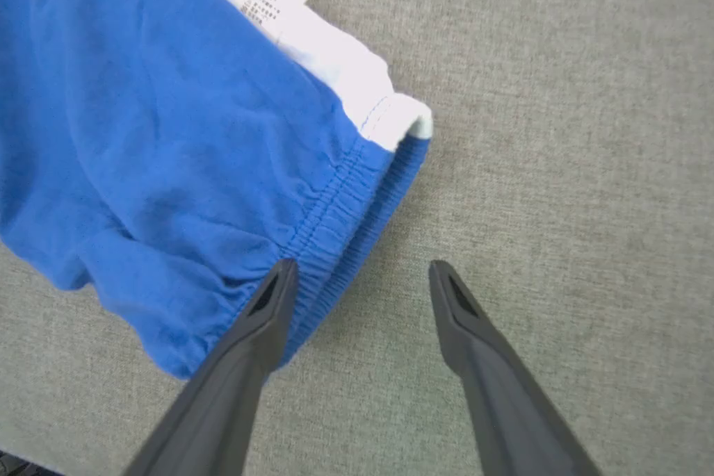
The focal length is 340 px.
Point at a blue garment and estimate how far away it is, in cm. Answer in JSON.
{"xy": [165, 164], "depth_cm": 12.9}
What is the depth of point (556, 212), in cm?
13.7
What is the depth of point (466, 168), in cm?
14.1
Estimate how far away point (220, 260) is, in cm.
12.2
